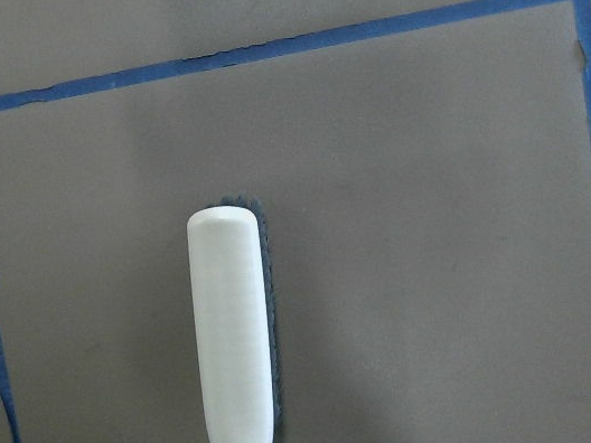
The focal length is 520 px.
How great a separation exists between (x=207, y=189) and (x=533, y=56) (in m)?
0.214

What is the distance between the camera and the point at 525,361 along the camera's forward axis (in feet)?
1.072

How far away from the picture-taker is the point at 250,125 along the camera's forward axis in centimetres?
32.9

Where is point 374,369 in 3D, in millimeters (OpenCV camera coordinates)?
(51, 96, 333)

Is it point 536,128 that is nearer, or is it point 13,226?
point 536,128

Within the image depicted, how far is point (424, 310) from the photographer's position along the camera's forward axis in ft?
1.080

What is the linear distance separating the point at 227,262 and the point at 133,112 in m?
0.129

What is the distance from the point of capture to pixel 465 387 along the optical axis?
33.0 centimetres

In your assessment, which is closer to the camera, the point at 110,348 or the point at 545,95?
the point at 545,95

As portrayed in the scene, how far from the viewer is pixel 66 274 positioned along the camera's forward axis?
0.343m

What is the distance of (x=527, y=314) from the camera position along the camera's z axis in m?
0.325

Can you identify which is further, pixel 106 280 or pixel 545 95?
pixel 106 280

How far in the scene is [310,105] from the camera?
326mm

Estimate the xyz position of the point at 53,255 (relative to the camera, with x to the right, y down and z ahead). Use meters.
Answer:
(-0.163, 0.023, 0.343)

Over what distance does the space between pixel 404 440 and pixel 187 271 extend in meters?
0.179

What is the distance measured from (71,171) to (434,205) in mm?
237

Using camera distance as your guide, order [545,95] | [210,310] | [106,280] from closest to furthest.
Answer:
[210,310]
[545,95]
[106,280]

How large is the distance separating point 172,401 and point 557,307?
254 millimetres

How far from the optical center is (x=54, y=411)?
34.9 cm

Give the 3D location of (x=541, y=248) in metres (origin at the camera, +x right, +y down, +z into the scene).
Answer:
(0.150, 0.017, 0.323)

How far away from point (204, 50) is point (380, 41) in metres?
0.110

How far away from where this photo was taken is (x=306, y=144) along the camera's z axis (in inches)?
12.91

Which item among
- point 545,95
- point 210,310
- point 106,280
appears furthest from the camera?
point 106,280
